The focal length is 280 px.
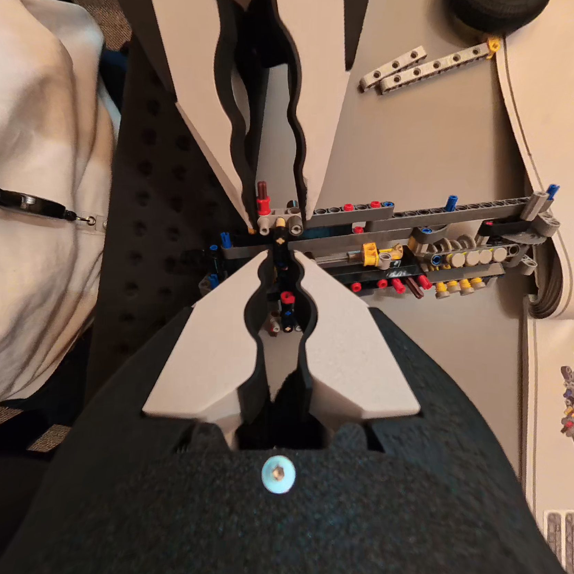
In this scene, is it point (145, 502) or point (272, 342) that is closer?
point (145, 502)

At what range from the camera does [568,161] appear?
0.691 ft

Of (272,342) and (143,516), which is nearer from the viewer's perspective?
(143,516)

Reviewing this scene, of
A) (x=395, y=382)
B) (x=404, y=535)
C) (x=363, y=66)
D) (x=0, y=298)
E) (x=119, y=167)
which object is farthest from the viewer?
(x=363, y=66)

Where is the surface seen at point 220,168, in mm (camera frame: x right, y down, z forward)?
(-31, -56, 128)

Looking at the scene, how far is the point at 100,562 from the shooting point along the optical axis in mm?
40

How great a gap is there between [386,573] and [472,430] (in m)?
0.035

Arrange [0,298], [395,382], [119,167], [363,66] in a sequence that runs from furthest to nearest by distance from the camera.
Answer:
1. [363,66]
2. [119,167]
3. [0,298]
4. [395,382]

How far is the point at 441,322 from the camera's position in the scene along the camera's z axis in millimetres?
219

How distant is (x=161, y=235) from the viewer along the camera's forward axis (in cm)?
19.2

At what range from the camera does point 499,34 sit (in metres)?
0.212

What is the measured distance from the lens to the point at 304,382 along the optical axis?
0.073 metres

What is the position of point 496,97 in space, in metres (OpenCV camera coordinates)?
(0.165, -0.150, 0.219)

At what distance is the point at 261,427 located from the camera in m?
0.214

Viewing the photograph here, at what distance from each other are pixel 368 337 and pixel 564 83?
291 mm

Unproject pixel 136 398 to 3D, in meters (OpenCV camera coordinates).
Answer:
(-0.036, 0.026, 0.066)

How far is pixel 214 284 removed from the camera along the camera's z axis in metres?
0.160

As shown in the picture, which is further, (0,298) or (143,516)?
(0,298)

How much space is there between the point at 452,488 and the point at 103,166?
27.7 cm

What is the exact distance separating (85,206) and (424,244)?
24.1cm

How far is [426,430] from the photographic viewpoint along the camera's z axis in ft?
0.200

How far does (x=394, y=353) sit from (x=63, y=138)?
246mm

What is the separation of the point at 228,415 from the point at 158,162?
0.187 m
